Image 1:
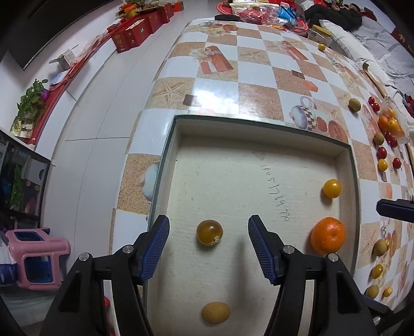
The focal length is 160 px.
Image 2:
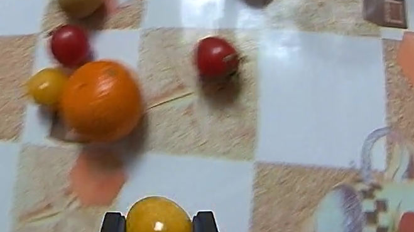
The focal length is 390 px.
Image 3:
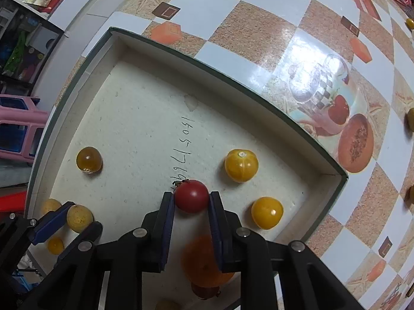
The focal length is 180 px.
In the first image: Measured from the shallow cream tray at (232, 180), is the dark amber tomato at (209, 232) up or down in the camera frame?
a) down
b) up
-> a
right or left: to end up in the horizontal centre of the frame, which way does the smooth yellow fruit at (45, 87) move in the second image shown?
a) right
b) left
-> a
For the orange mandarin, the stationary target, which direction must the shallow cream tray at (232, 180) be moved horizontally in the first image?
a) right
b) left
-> a
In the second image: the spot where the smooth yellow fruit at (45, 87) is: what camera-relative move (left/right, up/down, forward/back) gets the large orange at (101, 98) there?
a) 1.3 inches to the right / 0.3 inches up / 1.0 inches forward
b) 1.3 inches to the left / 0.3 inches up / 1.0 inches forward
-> b
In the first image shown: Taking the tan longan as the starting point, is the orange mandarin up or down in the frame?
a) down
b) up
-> b
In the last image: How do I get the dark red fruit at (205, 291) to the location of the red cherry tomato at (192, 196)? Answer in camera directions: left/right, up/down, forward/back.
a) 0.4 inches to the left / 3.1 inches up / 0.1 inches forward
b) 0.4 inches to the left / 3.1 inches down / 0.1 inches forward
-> a
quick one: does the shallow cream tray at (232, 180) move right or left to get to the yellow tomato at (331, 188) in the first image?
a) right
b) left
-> a
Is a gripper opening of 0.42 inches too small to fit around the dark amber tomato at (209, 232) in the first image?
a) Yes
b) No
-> a
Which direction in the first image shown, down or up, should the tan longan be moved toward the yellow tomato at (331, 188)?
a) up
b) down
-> a
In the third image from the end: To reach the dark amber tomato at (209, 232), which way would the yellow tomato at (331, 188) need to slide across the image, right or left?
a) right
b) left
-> b
